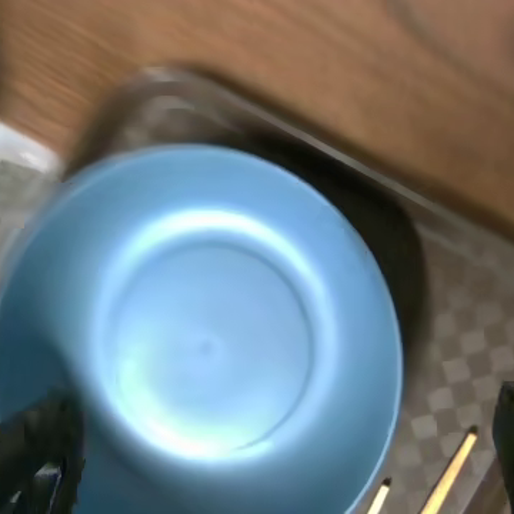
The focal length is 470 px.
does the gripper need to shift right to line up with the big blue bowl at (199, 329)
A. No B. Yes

A.

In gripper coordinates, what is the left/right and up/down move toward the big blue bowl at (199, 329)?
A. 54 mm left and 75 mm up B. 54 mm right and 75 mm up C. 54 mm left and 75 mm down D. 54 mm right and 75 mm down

C.

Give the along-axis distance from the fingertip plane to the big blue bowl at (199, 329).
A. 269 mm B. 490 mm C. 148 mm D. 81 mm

C.

